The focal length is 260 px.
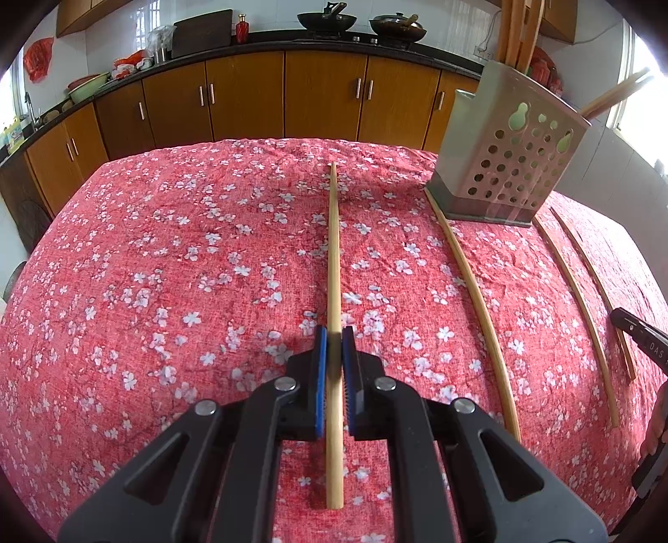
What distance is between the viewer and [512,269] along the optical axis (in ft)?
0.567

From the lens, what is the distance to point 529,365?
4.75 inches

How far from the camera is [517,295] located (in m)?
0.156

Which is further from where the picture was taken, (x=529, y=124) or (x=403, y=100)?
(x=403, y=100)

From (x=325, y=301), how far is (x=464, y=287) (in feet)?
0.310

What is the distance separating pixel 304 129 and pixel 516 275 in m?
1.237

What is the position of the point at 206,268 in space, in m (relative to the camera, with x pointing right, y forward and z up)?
(-0.081, 0.150, 0.003)

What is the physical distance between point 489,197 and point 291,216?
171mm

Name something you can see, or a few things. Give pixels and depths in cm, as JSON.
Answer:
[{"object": "grey perforated utensil holder", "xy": [509, 166], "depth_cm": 16.1}, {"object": "long bamboo chopstick", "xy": [334, 251], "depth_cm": 16.0}]

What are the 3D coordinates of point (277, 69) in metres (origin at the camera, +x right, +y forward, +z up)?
(-0.247, 0.864, 0.912)

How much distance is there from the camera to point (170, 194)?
19.7cm

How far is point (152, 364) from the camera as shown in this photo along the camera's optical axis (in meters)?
0.106

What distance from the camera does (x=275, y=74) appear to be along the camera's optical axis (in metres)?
0.882

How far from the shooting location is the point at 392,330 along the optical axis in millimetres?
134

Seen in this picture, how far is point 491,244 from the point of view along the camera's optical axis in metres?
0.190

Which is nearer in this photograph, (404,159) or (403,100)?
(404,159)

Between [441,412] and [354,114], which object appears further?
[354,114]

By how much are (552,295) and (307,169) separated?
254 millimetres
